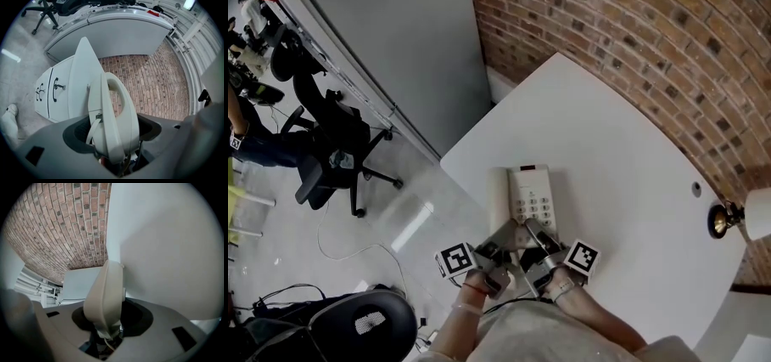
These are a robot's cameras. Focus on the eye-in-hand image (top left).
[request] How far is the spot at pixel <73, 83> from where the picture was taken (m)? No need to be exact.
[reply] ~0.10 metres
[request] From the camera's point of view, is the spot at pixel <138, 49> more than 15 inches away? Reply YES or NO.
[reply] YES
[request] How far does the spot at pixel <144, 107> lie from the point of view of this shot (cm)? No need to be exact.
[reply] ~62 centimetres
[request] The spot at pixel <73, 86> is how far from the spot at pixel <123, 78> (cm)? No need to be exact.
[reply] ~66 centimetres
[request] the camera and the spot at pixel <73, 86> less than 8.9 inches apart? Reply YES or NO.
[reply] YES
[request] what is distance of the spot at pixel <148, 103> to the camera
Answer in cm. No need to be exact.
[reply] ~62 centimetres
